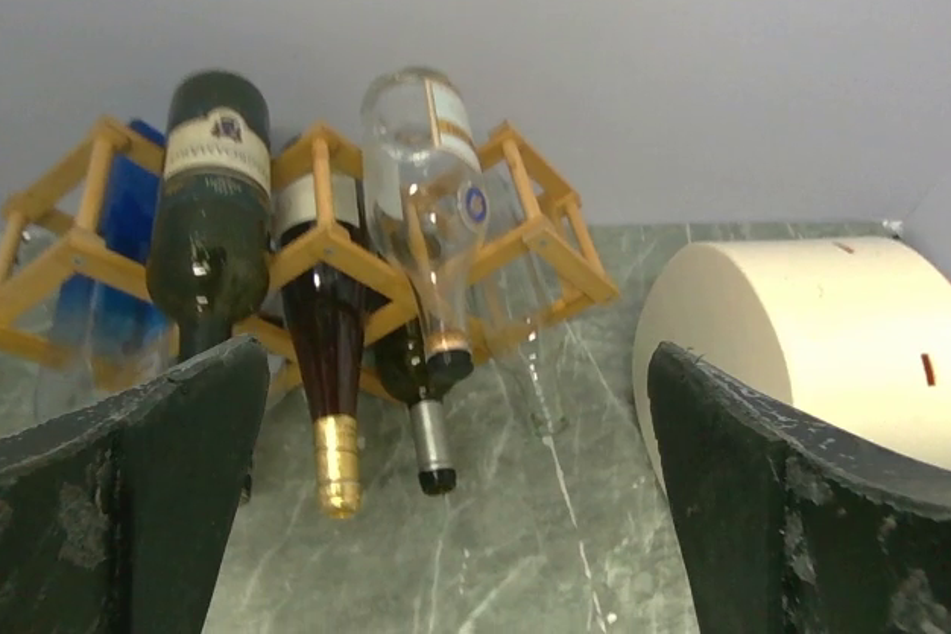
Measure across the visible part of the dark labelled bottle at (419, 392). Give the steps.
Real size ≈ 13.6 cm
Endpoints: (395, 330), (455, 486)
Size in the image = √((455 − 395)² + (486 − 330)²) = 167 px
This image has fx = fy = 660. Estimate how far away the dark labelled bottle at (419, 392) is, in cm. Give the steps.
Distance = focal length × real size ÷ size in the image = 660 × 13.6 ÷ 167 = 53.7 cm
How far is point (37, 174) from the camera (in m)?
0.64
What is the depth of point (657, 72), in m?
0.69
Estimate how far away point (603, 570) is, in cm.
55.5
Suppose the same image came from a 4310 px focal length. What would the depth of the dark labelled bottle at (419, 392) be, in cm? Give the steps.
Distance = focal length × real size ÷ size in the image = 4310 × 13.6 ÷ 167 = 351.0 cm
